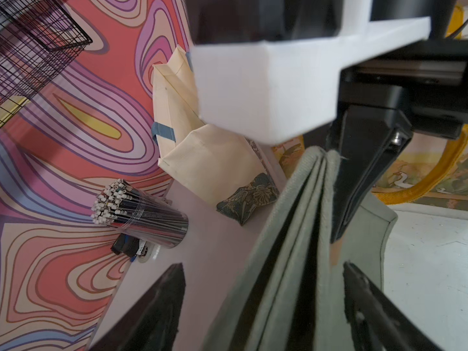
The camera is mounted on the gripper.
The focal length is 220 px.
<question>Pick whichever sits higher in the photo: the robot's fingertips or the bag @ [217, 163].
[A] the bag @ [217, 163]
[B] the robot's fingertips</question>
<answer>A</answer>
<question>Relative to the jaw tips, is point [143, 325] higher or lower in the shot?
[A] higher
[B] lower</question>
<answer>B</answer>
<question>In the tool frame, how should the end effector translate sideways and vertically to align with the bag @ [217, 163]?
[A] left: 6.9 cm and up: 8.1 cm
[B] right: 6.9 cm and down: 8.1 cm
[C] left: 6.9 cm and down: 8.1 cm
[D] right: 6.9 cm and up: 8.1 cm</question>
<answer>C</answer>
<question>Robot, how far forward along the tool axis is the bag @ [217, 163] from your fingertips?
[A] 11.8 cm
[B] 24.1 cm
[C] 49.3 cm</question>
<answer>B</answer>
